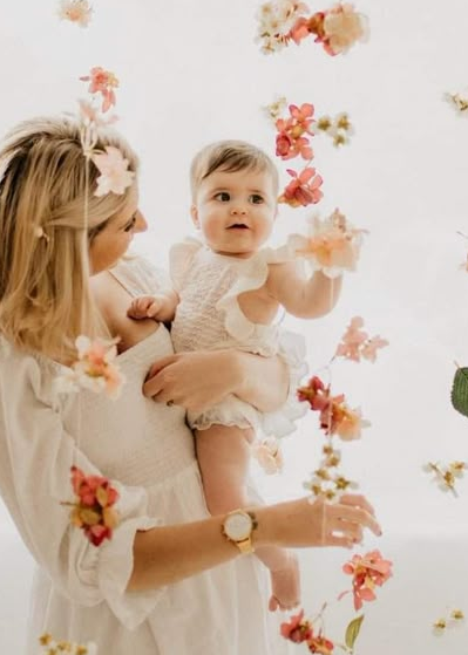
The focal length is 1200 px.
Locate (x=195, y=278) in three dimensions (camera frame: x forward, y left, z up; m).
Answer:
(1.59, 0.05, 0.07)

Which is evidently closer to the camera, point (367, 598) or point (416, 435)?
point (367, 598)

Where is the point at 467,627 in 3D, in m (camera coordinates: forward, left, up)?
(2.02, -0.39, -0.51)

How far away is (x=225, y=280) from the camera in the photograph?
5.13 feet

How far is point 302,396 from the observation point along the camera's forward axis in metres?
1.57

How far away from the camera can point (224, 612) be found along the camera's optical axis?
1519 millimetres

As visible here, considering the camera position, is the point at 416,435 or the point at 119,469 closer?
the point at 119,469

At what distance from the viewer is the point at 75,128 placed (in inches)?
57.0

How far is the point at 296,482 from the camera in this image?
1.91m

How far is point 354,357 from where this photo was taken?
1652 mm

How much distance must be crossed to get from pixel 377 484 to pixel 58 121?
0.84m

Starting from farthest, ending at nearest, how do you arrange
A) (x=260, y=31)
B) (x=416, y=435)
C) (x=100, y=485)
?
1. (x=416, y=435)
2. (x=260, y=31)
3. (x=100, y=485)

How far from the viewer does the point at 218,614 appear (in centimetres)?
151

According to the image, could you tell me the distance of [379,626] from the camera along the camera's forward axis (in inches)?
79.2

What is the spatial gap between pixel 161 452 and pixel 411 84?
2.41 feet

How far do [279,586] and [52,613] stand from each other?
32 centimetres

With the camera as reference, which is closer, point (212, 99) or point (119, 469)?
point (119, 469)

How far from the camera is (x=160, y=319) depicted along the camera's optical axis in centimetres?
157

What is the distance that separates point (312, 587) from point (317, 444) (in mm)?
238

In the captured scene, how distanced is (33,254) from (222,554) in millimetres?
419

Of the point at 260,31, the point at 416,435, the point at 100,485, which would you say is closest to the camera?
the point at 100,485

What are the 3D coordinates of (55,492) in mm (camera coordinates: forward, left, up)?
(1399, 210, -195)

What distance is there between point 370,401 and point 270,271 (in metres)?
0.45
